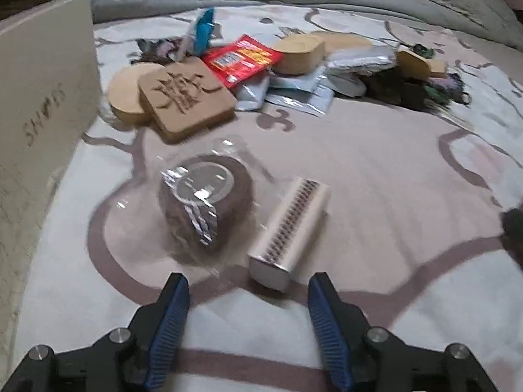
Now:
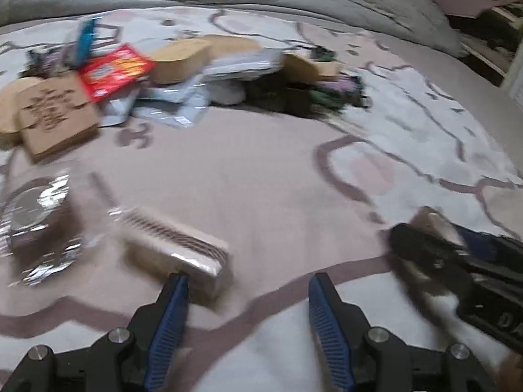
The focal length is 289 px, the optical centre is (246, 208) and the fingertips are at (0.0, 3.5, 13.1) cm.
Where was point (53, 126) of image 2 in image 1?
[187, 107]
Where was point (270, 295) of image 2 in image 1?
[431, 262]
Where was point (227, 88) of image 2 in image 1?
[350, 81]
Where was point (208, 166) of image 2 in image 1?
[354, 149]
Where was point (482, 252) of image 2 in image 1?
out of view
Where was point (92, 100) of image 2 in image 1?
[225, 85]
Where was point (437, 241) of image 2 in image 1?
out of view
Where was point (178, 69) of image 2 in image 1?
[305, 61]
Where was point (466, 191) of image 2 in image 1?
out of view
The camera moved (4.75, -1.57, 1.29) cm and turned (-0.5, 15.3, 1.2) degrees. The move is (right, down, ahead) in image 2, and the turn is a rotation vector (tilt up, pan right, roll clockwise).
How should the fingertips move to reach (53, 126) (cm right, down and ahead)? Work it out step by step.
Match in image 1: (187, 107)
Lens distortion: too large to triangulate
Estimated depth: about 18.0 cm
Right of the camera: about -14.9 cm
Down from the camera: about -6.4 cm
From the fingertips = (right, down, depth) - fingertips = (-14.9, -6.4, 18.0) - (0.0, 3.5, 13.1) = (-14.9, -9.9, 4.9) cm
Between the fingers? no
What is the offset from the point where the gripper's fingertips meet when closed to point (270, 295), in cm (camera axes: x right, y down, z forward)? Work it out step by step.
Match in image 1: (431, 262)
Lens distortion: too large to triangulate
Estimated depth: about 13.2 cm
Right of the camera: about 1.2 cm
Down from the camera: about 4.1 cm
From the fingertips = (right, down, depth) - fingertips = (1.2, 4.1, 13.2) - (0.0, 3.5, 13.1) = (1.2, 0.6, 0.1) cm
Between the fingers? yes
